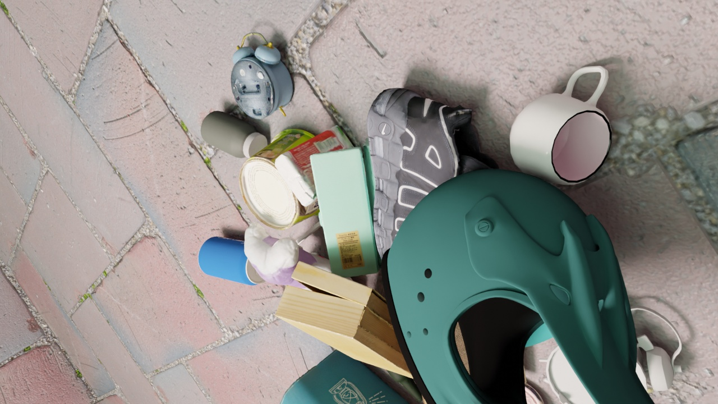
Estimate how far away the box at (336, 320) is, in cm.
73.7
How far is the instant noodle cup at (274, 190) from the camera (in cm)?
78.5
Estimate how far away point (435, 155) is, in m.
0.582
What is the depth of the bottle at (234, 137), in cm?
84.6
